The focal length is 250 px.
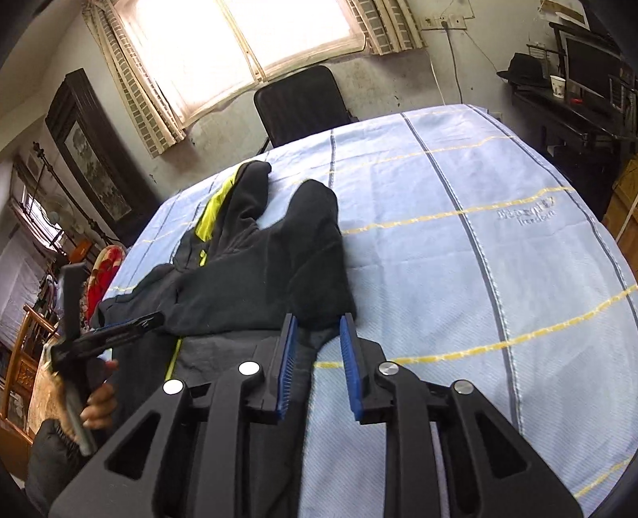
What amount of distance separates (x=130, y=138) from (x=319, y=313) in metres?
1.818

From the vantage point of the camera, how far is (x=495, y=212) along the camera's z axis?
21.8 centimetres

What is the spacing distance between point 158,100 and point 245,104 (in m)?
0.507

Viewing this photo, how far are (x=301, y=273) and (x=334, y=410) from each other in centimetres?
11.9

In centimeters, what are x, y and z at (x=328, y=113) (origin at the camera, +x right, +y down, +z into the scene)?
(4.5, -69.9, 106.1)

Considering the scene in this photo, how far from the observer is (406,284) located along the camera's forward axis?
21.1 cm

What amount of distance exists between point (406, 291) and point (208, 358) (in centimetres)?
20.1

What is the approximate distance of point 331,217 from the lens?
234 mm

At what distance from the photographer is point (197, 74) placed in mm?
976

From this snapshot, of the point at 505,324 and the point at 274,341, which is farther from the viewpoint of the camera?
the point at 505,324

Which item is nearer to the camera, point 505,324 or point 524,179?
point 505,324

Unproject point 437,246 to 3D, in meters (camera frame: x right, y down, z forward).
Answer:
(0.115, -0.012, 0.223)

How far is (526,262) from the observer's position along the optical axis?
0.554 feet

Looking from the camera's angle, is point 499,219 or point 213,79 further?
point 213,79

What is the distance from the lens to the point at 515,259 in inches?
6.97

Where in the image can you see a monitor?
(582, 77)

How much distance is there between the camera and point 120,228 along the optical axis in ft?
5.064

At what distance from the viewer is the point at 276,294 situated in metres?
0.231
